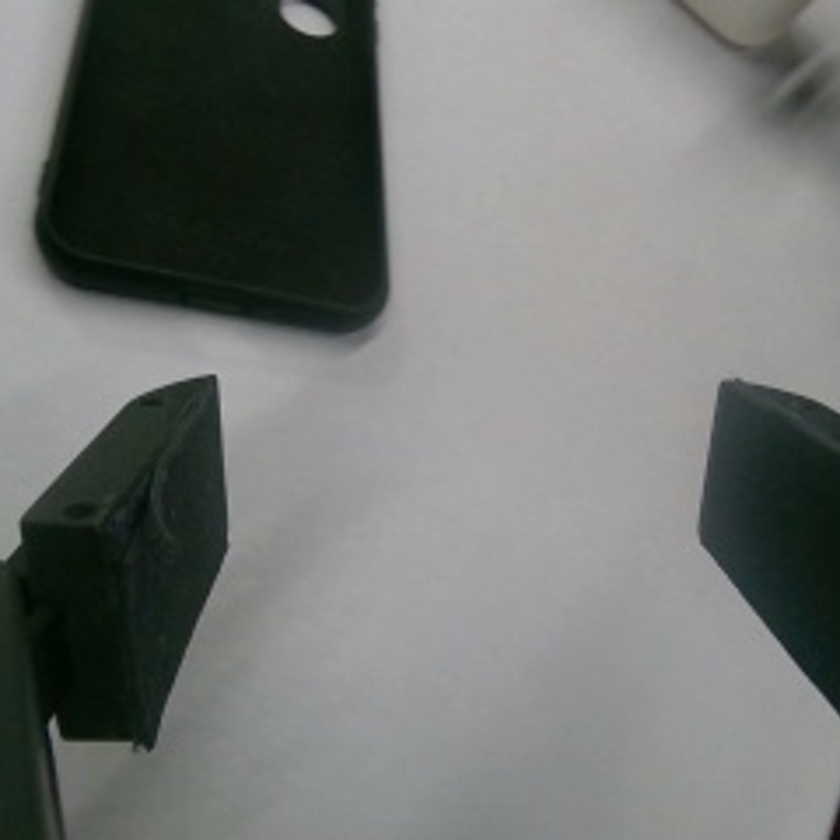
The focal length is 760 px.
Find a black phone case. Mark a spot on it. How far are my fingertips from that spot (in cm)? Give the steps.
Where the fingertips would meet: at (456, 434), depth: about 11.2 cm
Black phone case: at (211, 204), depth: about 18.0 cm
Ahead = object depth - fingertip depth = 18.0 - 11.2 = 6.8 cm
Right of the fingertips: about -5.2 cm
Down from the fingertips: about -5.3 cm
Total distance = sqrt(ahead^2 + right^2 + down^2) = sqrt(6.8^2 + (-5.2)^2 + (-5.3)^2) = 10.1 cm
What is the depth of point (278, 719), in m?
0.137
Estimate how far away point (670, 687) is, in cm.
17.2
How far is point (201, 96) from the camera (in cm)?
19.6
